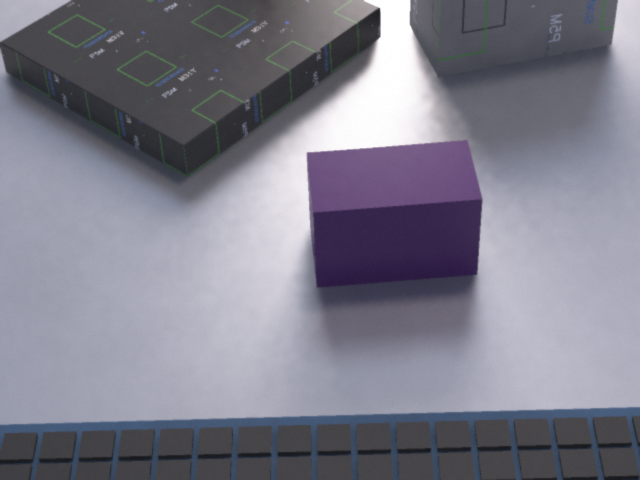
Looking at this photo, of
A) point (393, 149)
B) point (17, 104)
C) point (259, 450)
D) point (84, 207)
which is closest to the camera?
point (259, 450)

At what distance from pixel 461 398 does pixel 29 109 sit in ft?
1.177

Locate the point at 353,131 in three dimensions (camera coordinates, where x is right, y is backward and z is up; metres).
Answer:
(0.021, -0.836, 0.068)

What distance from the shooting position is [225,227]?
77.6 cm

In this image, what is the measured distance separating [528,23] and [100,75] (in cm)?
27.6

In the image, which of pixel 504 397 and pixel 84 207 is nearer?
pixel 504 397

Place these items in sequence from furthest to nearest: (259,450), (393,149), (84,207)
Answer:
(84,207), (393,149), (259,450)

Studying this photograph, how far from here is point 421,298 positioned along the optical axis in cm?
73.0

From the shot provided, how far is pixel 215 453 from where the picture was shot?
63.7cm

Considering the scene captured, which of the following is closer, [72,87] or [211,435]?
[211,435]

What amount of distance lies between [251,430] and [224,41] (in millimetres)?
314

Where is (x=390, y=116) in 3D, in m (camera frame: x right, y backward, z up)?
(0.045, -0.846, 0.078)

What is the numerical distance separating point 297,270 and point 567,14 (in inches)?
10.41

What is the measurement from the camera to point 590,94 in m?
0.856

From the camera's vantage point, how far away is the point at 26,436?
648mm

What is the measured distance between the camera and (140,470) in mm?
631

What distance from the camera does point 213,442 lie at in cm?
64.2

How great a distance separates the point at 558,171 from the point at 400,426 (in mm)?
230

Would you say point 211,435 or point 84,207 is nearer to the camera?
point 211,435

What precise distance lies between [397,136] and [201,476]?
0.945 feet

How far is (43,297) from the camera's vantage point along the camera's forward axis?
0.740m

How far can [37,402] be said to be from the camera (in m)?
0.686

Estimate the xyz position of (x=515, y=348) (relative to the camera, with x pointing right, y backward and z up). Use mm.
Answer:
(102, -701, -57)
